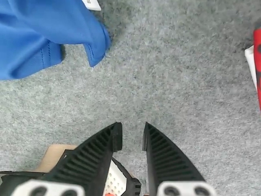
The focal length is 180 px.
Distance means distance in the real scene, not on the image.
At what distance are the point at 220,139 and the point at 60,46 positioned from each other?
0.722 ft

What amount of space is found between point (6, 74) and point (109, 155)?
0.160m

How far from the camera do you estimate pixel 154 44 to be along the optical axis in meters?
0.185

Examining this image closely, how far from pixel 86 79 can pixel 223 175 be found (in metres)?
0.233

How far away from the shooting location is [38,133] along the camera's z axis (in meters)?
0.246

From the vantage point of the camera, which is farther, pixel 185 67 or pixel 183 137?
pixel 183 137

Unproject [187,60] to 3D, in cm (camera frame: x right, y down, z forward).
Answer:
(5.5, -3.9, 19.0)

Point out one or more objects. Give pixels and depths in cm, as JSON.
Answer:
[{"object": "blue shirt", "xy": [45, 33], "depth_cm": 13.6}]

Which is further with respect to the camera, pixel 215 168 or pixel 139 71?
pixel 215 168

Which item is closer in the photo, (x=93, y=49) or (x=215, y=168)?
(x=93, y=49)

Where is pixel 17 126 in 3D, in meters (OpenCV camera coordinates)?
(-0.154, 0.037, 0.242)

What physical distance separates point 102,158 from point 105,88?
122 mm

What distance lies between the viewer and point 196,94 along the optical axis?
0.685ft

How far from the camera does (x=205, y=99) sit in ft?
0.694

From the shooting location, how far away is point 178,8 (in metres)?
0.168

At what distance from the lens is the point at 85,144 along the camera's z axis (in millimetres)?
104

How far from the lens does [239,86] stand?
0.665 ft

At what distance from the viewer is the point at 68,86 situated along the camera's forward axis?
0.211 m
